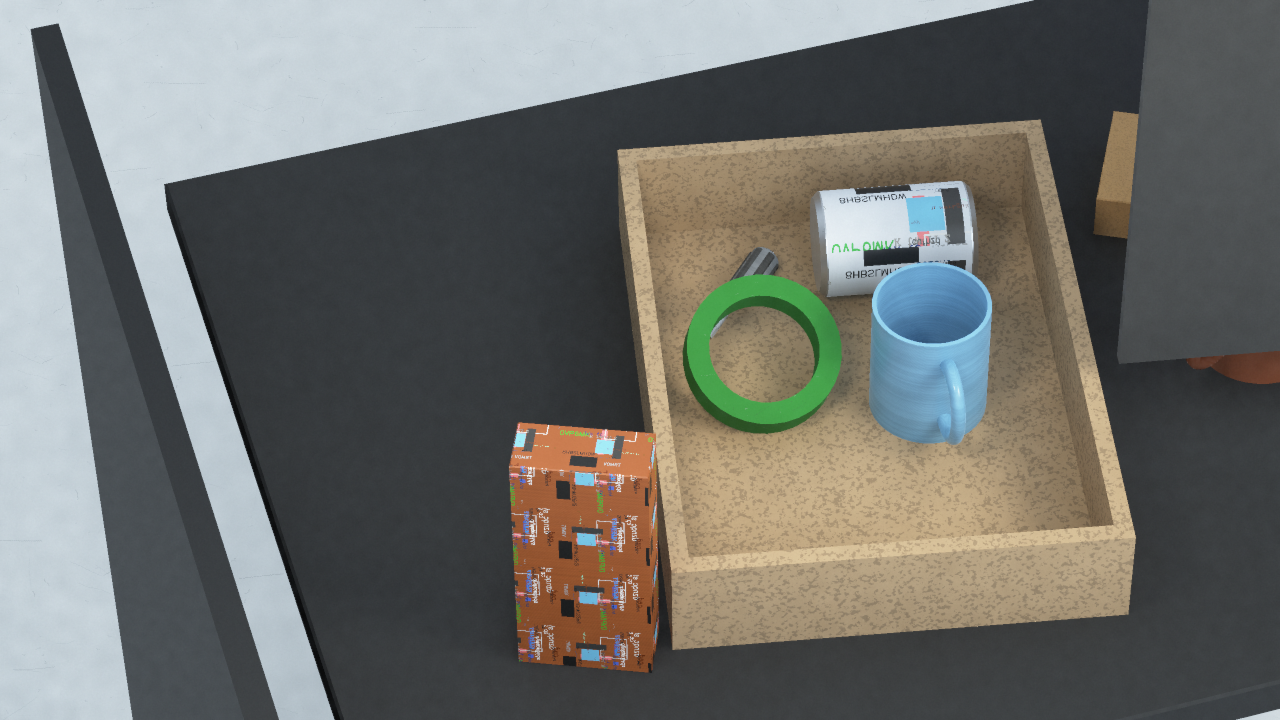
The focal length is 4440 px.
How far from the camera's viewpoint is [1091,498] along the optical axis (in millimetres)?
2949

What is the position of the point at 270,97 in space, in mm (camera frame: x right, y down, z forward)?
(-385, -274, 4629)

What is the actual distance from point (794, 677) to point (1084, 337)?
316mm

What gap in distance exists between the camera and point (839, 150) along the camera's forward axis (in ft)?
10.24

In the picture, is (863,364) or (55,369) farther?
(55,369)

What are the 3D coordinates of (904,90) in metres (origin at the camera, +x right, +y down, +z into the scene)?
(0.195, -0.199, 3.269)

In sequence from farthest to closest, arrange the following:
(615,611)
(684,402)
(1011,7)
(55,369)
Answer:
(55,369) → (1011,7) → (684,402) → (615,611)

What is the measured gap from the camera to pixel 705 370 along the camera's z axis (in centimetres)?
300.5

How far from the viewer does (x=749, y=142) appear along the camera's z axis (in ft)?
10.24

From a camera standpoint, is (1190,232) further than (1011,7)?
No

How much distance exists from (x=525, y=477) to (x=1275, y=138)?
1.701 ft

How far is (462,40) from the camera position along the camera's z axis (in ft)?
15.38

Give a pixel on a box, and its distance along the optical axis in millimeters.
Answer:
[585, 546], 2798 millimeters

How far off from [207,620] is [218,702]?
0.07 metres

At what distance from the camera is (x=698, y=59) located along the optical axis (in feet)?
15.29

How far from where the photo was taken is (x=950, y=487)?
298.6 cm

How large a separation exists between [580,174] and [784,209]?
15.8 cm

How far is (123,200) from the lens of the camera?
4.52 m

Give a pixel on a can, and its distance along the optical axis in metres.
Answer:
[889,233], 3.065 metres
